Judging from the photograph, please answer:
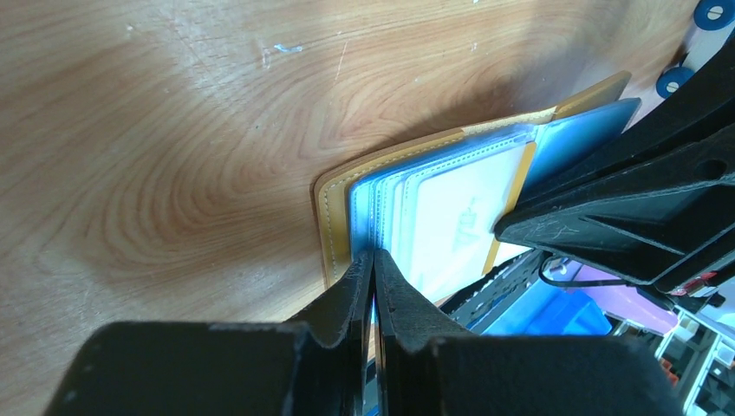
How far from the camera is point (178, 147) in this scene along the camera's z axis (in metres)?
0.080

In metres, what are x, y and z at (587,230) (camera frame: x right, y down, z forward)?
(0.097, 0.008, 0.170)

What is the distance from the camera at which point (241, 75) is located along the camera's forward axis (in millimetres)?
81

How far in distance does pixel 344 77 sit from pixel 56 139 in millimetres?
63

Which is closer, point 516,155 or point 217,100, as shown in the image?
point 217,100

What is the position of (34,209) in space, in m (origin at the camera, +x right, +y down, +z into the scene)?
(-0.063, 0.000, 0.069)

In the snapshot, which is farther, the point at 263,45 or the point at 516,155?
the point at 516,155

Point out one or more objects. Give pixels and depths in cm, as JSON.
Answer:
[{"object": "white credit card", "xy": [451, 227], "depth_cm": 15.5}]

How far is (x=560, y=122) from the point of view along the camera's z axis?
14.6 centimetres

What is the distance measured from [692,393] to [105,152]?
5454 mm

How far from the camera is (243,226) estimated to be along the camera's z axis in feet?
0.344

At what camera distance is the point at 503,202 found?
0.162m

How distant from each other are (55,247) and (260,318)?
0.233ft

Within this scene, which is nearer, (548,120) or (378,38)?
(378,38)

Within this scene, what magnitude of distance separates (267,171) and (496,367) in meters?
0.082

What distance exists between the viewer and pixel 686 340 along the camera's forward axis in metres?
4.271

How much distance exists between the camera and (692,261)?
0.535 feet

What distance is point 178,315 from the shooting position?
0.107 metres
